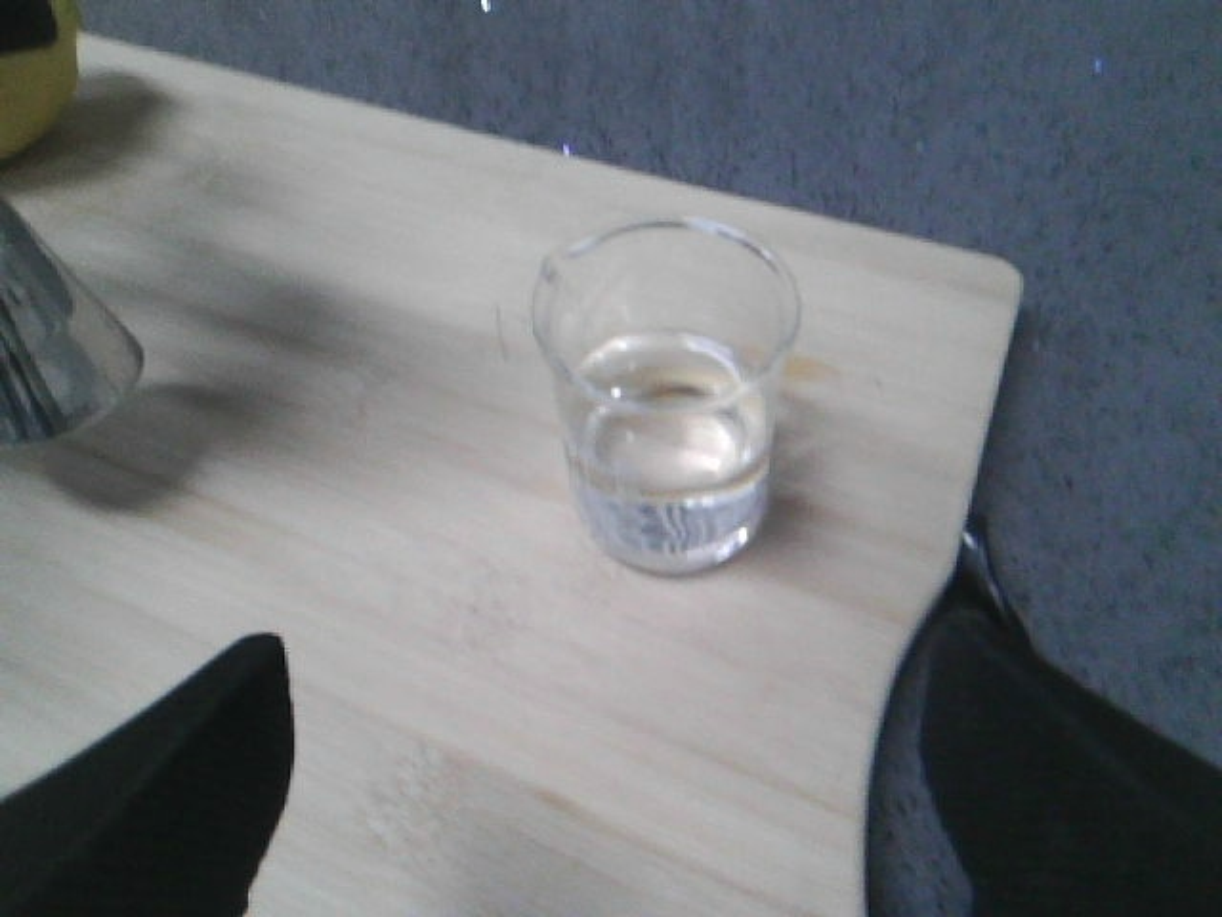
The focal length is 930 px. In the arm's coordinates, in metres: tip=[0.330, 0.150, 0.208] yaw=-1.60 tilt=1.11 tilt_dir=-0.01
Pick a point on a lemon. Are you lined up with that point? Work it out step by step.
Lemon: pixel (35, 75)
Spot straight below the gripper: (644, 874)
Error right in the image ≈ -0.170 m
Error up in the image ≈ 0.219 m
Image right, in the arm's axes = (cos(yaw), sin(yaw)) = (cos(-1.60), sin(-1.60)) = (-0.029, -1.000)
Image up, in the arm's axes = (-sin(yaw), cos(yaw)) = (1.000, -0.029)
Move = error right × image right + error up × image up = -0.170 × (-0.029, -1.000) + 0.219 × (1.000, -0.029) = (0.224, 0.164) m
Target = tip + move = (0.330, 0.150) + (0.224, 0.164) = (0.554, 0.314) m
Distance to move = √(0.224² + 0.164²) = 0.278 m
Lined up (within 0.02 m)? 0.278 ≥ 0.02, so no
